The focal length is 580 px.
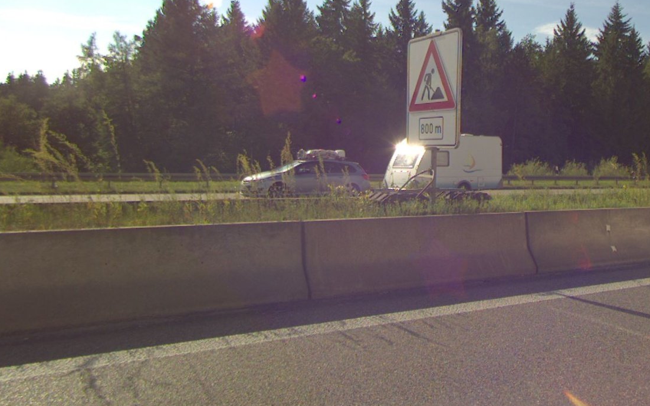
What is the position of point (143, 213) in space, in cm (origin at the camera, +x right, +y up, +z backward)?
(-207, -11, -692)

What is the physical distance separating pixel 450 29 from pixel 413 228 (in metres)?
2.75

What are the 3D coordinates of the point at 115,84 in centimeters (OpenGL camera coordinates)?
(-2151, 1186, -6156)

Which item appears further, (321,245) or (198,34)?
(198,34)

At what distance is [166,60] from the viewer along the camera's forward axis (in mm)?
59749

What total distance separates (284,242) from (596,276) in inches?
164

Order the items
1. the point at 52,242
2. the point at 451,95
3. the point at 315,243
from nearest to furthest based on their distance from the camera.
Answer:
the point at 52,242, the point at 315,243, the point at 451,95

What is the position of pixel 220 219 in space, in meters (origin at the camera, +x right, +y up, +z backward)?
(-1.09, -0.16, -6.33)

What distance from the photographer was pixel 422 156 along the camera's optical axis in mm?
23667

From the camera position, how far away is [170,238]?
6.11 m

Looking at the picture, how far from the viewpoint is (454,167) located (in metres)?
22.2

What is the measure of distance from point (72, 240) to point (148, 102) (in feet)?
193

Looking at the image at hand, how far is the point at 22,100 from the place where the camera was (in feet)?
206

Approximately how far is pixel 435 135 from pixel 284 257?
3044mm

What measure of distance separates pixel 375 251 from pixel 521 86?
3000 inches

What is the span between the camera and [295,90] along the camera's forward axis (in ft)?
209

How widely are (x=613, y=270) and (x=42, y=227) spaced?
271 inches

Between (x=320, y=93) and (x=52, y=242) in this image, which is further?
(x=320, y=93)

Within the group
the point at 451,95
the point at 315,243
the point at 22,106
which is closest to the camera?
the point at 315,243

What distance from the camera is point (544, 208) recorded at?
8.46 meters

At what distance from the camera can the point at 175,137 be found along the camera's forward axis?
59.1 metres

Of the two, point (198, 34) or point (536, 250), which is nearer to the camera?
point (536, 250)

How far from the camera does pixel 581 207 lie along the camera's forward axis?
8.83m
